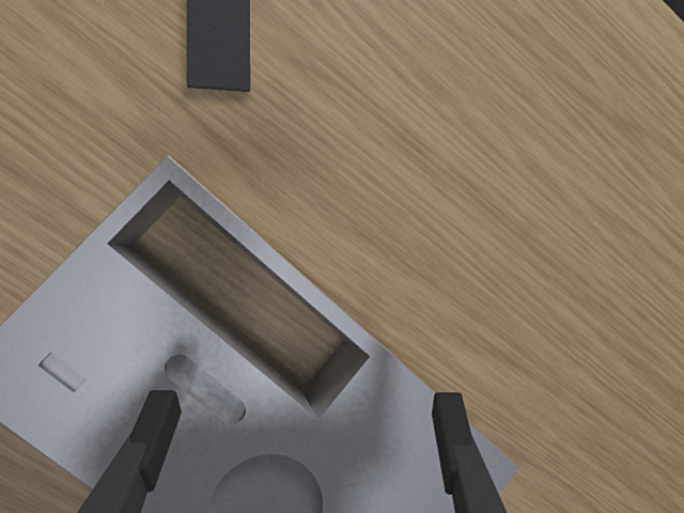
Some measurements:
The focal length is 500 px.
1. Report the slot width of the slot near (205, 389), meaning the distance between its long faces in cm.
1 centimeter
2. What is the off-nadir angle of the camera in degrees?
13°
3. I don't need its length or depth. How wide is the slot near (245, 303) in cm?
3 centimeters
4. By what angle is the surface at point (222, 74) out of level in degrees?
0°
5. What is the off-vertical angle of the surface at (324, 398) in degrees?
0°
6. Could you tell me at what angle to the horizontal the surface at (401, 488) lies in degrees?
0°
